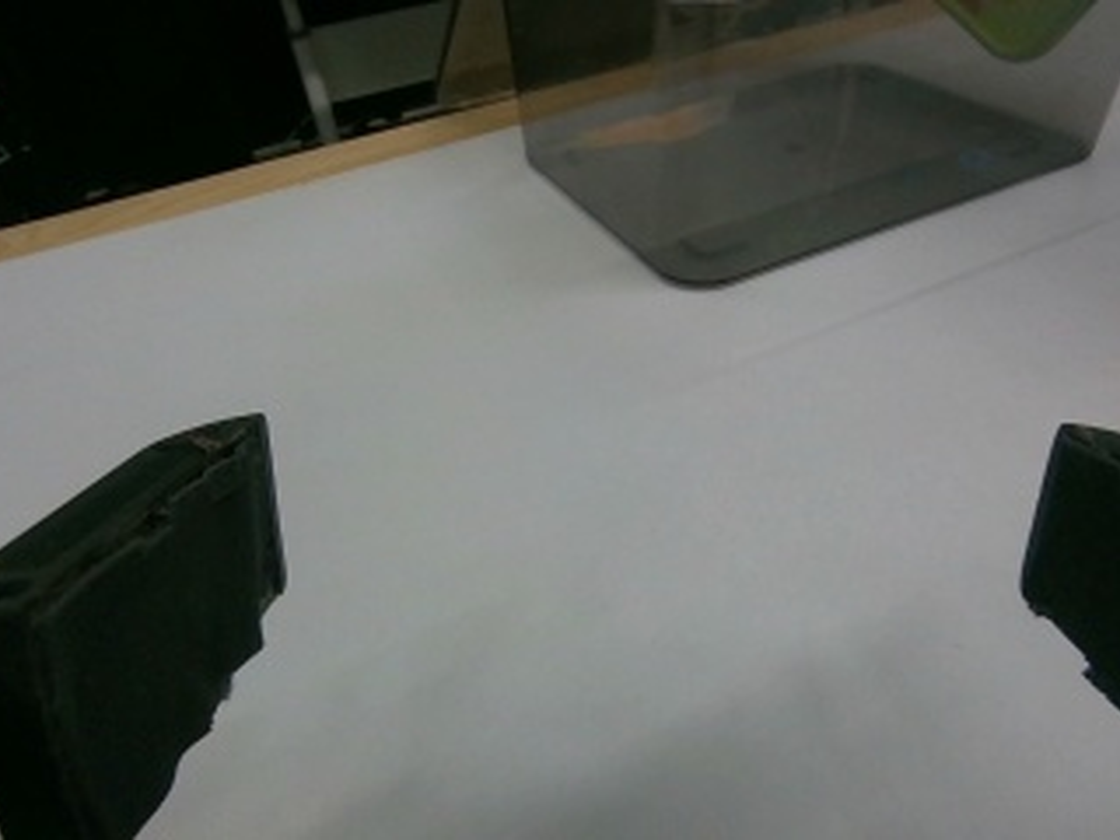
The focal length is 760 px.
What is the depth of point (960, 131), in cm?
28.7
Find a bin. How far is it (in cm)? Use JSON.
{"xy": [820, 141], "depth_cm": 25.9}
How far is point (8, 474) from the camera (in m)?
0.23
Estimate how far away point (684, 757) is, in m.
0.15
